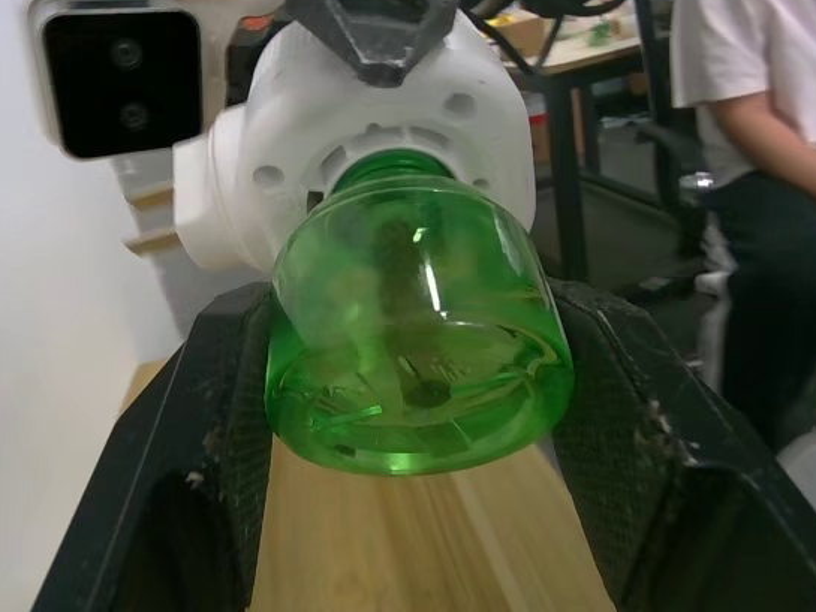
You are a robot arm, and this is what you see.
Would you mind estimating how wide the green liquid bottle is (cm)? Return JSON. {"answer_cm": 3.8}
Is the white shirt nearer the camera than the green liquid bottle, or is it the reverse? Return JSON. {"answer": "green liquid bottle"}
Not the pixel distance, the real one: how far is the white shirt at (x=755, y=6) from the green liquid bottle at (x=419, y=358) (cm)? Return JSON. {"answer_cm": 106.1}
